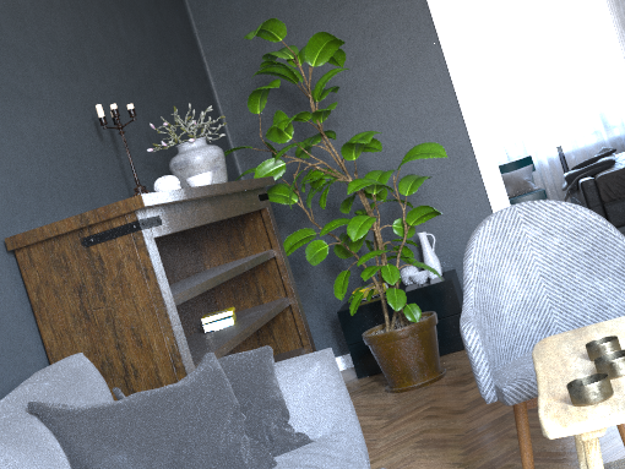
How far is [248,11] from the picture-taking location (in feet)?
20.9

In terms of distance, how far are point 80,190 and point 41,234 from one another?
78 centimetres

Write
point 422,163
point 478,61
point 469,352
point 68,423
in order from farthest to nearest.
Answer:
1. point 478,61
2. point 422,163
3. point 469,352
4. point 68,423

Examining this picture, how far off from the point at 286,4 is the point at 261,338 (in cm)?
222

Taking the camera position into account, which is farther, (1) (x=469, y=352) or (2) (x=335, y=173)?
(2) (x=335, y=173)

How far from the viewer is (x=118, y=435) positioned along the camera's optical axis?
2.39 metres

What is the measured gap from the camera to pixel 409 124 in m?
6.27

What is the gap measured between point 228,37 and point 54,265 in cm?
337

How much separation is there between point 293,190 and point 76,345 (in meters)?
2.37

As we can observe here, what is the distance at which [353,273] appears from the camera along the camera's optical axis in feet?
21.0

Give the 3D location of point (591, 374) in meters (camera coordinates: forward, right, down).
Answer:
(1.98, 0.51, 0.25)

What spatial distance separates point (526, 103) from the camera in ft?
34.8

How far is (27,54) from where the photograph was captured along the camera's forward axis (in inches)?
154

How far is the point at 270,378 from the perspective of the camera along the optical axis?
111 inches

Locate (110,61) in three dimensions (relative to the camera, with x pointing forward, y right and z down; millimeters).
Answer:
(4793, -890, -763)

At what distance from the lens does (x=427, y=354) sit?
17.0 ft

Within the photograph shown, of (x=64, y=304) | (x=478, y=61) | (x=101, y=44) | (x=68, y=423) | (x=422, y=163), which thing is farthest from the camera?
(x=478, y=61)

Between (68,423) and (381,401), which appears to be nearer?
(68,423)

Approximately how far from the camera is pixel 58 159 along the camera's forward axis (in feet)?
12.8

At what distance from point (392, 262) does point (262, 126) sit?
1.11 metres

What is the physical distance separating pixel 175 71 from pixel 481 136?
1759 mm

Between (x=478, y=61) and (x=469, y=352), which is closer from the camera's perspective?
(x=469, y=352)

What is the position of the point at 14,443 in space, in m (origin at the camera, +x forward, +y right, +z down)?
(2.27, -0.62, 0.43)
